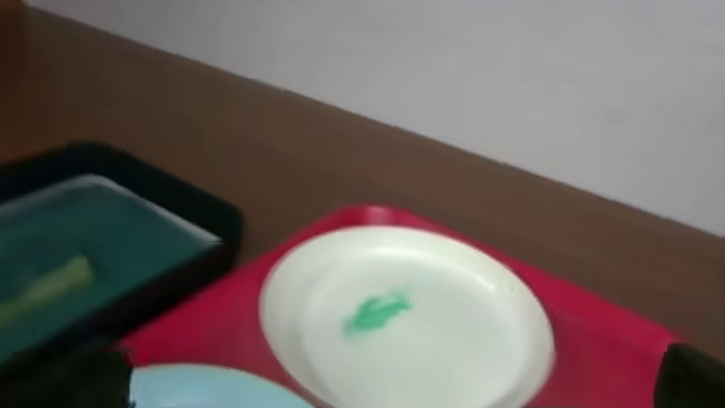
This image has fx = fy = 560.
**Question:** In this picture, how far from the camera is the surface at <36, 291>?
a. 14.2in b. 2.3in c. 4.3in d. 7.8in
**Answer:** a.

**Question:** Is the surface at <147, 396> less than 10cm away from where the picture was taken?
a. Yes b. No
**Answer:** b.

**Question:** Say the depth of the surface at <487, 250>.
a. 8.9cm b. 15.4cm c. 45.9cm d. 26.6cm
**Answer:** c.

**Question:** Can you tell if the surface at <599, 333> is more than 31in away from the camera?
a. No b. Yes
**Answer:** a.

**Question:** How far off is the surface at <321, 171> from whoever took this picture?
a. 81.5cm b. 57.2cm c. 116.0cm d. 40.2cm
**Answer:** b.

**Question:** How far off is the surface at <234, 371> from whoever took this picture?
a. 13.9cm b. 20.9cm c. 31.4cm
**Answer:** c.

